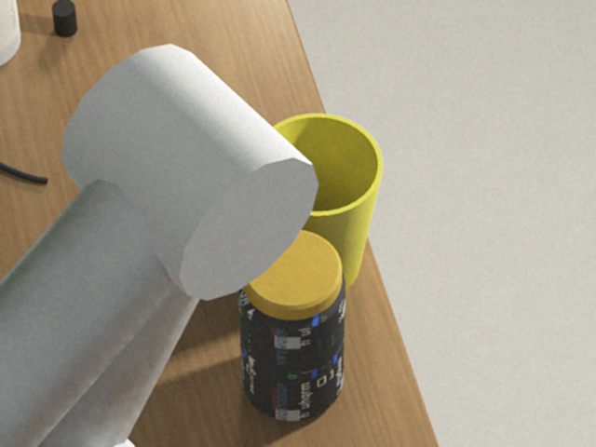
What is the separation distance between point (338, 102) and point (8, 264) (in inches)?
40.07

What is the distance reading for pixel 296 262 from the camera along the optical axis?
4.807 feet

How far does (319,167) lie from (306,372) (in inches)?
6.59

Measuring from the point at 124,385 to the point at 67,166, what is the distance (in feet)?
0.40

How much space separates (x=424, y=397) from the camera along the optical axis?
7.758 feet

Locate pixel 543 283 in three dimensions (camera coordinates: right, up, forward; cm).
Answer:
(25.9, -6.3, 245.1)

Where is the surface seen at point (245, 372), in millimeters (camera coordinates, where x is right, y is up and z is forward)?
(-35, -99, 1532)

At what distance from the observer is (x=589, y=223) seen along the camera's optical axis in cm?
249.9

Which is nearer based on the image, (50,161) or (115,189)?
(115,189)

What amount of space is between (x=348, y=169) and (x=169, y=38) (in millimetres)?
237

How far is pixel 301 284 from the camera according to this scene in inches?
57.27

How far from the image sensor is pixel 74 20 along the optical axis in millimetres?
1747

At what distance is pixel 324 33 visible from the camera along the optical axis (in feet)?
8.74

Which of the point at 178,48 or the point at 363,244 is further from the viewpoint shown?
the point at 363,244

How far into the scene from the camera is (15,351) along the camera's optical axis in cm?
118.3

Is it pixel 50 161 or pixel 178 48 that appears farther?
pixel 50 161

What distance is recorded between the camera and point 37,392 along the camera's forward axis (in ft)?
3.90
